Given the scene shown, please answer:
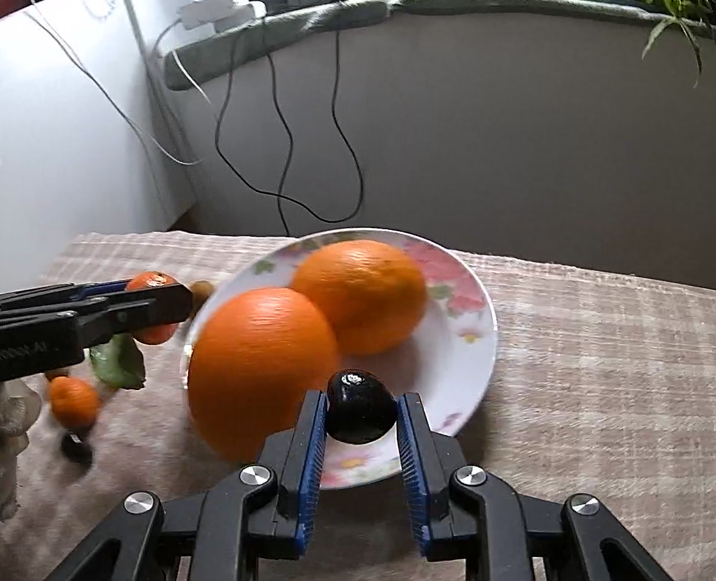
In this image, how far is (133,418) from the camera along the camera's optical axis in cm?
21.8

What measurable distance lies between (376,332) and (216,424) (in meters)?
0.086

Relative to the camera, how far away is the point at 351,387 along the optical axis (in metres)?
0.118

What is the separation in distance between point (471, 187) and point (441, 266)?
0.358m

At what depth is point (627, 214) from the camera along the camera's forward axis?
1.524 ft

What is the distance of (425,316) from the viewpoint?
22.2 cm

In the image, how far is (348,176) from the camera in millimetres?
594

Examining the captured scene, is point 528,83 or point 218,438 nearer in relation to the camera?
point 218,438

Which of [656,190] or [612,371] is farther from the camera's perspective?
[656,190]

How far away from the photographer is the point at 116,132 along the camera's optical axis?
528 millimetres

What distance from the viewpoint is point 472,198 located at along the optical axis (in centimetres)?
55.1

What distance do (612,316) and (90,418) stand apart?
367mm

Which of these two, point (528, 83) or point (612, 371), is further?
point (528, 83)

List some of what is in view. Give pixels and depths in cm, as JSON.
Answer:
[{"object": "glossy dark round fruit", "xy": [361, 405], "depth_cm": 11.3}]

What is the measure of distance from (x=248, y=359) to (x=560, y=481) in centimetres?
15.4

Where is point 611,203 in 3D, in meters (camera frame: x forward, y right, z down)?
(0.466, 0.375, -0.133)

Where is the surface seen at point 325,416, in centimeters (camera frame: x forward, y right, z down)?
(11.2, -1.0, 3.9)

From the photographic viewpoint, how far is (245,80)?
50.5 centimetres
